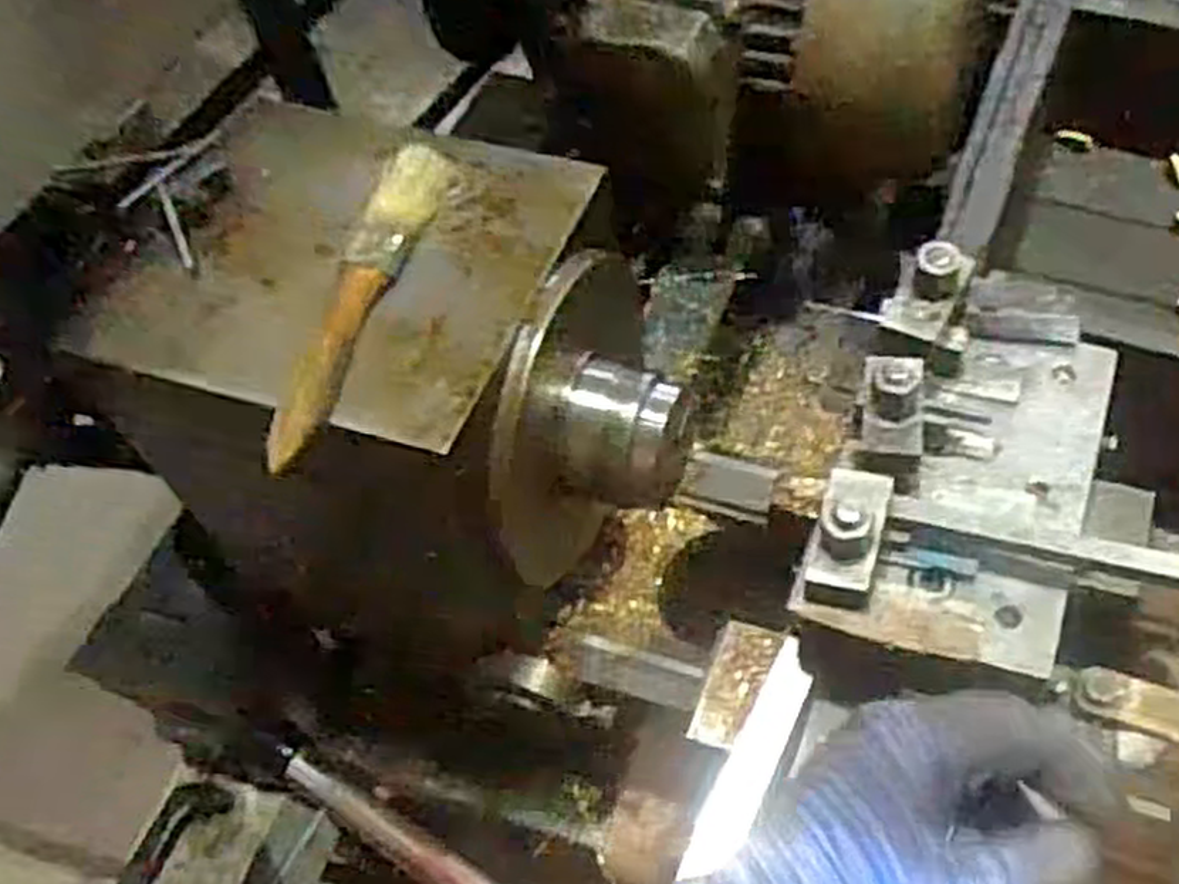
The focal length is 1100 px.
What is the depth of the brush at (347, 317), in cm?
41.8
